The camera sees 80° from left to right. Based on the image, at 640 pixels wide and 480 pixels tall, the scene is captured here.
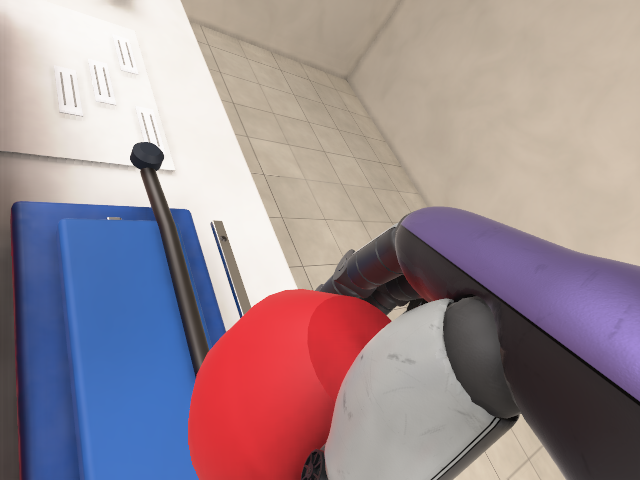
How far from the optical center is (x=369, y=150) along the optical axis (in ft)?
9.992

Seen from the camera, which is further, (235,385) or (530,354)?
(235,385)

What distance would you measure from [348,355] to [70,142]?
65.0 centimetres

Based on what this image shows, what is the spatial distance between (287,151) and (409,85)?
1407 mm

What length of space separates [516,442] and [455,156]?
1.877 m

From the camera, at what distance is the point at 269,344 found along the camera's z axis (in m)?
0.204

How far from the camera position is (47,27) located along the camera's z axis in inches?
30.17

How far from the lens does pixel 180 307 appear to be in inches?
17.66

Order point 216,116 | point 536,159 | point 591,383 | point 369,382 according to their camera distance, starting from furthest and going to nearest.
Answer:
point 536,159
point 216,116
point 369,382
point 591,383

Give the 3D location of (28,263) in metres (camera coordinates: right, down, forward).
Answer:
(-0.322, 0.026, 0.421)

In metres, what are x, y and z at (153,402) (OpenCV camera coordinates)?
(-0.166, 0.162, 0.379)

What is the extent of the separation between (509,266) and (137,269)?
433 mm

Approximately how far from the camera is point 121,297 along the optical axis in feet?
1.388

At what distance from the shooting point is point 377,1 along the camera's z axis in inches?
122.90

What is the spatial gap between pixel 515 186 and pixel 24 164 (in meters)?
2.610

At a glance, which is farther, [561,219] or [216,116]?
[561,219]

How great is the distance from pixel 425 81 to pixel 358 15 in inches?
31.75

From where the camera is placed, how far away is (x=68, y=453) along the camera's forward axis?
1.135 ft

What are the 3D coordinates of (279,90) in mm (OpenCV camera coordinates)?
(-298, -1100, 2808)

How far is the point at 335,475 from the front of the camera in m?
0.141

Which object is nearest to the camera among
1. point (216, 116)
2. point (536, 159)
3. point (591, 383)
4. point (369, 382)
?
point (591, 383)

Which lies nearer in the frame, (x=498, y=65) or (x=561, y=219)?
(x=561, y=219)

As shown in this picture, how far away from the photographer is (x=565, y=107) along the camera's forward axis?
7.519 feet
